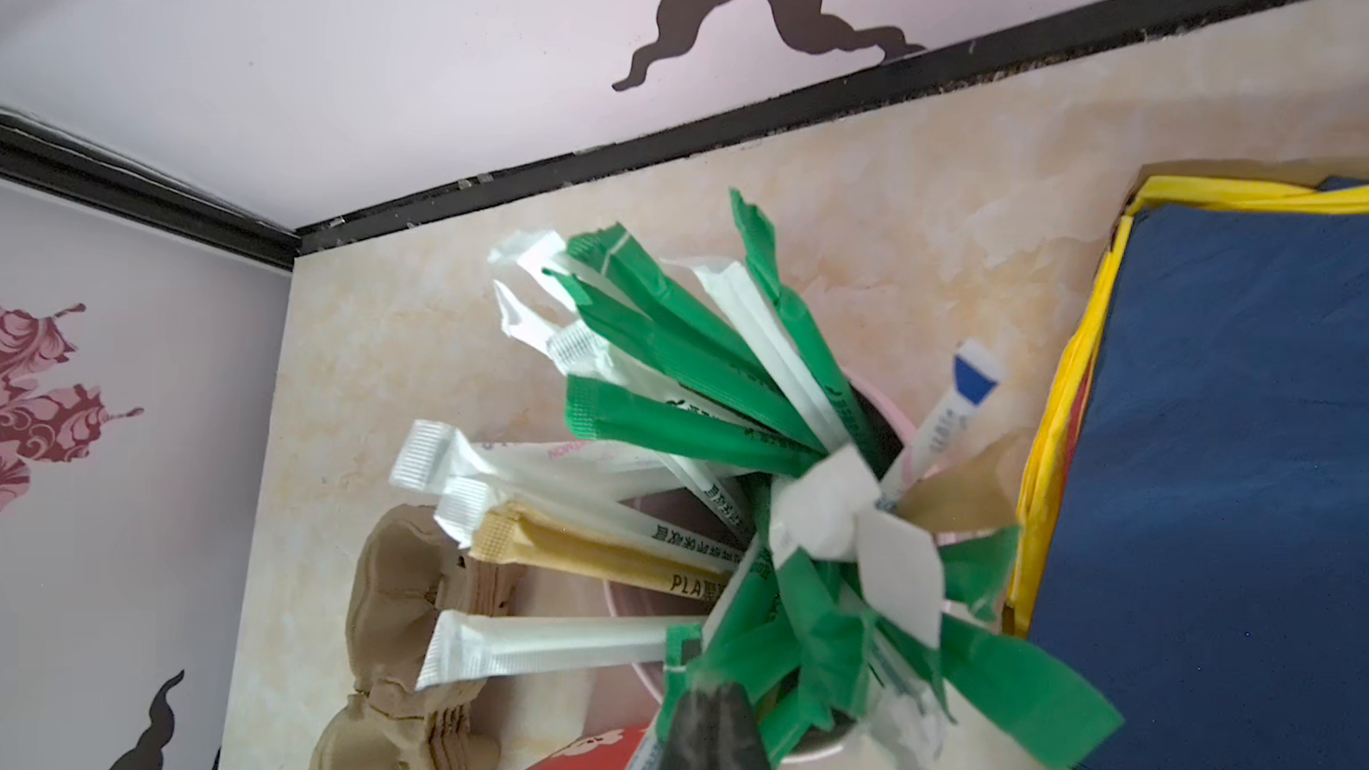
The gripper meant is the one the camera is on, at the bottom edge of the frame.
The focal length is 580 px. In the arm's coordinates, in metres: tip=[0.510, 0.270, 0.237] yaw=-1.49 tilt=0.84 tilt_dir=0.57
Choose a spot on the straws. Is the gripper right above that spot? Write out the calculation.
Straws: at (669, 396)
Spot straight below the gripper: (915, 600)
Error right in the image: about -0.030 m
Error up in the image: about 0.062 m
Image right, in the arm's axes = (cos(yaw), sin(yaw)) = (cos(-1.49), sin(-1.49)) = (0.081, -0.997)
Image up, in the arm's axes = (-sin(yaw), cos(yaw)) = (0.997, 0.081)
Move = error right * image right + error up * image up = -0.030 * (0.081, -0.997) + 0.062 * (0.997, 0.081) = (0.059, 0.035) m
New position = tip + move = (0.510, 0.270) + (0.059, 0.035) = (0.569, 0.305) m
Distance to move = sqrt(0.059^2 + 0.035^2) = 0.069 m
Lined up (within 0.02 m)? 0.069 >= 0.02, so no
